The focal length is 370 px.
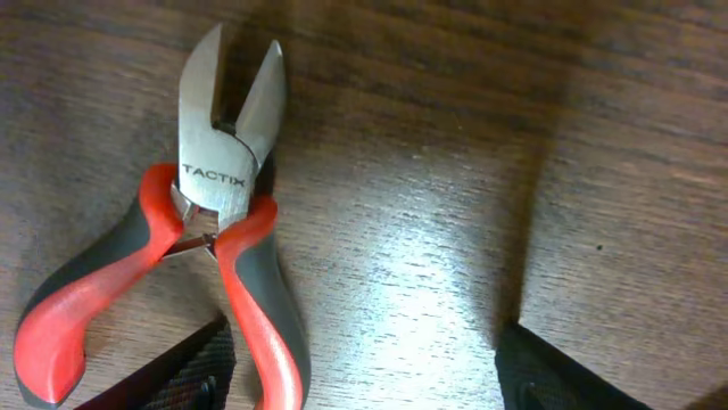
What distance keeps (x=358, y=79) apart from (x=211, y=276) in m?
0.057

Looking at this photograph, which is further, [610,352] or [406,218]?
[610,352]

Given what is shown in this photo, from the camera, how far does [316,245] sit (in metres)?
0.081

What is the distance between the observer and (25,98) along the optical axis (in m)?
0.065

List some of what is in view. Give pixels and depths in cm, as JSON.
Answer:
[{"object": "bench", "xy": [456, 171], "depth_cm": 7.1}]

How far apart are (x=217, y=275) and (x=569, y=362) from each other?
7.6cm

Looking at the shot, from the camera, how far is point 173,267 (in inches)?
3.36

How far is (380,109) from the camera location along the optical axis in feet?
0.214

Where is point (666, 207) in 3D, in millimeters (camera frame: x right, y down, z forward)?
(63, 1, 75)

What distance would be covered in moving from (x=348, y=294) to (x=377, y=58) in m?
0.054

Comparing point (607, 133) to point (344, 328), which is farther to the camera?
point (344, 328)

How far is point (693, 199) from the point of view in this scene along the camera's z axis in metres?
0.074

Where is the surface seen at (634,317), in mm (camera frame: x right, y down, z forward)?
(69, 29, 92)

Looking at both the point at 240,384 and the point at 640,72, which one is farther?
the point at 240,384

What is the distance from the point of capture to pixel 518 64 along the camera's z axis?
61 mm

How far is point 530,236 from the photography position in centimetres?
7.9

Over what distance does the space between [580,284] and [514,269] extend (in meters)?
0.017

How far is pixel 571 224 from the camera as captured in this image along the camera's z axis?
7.8 centimetres
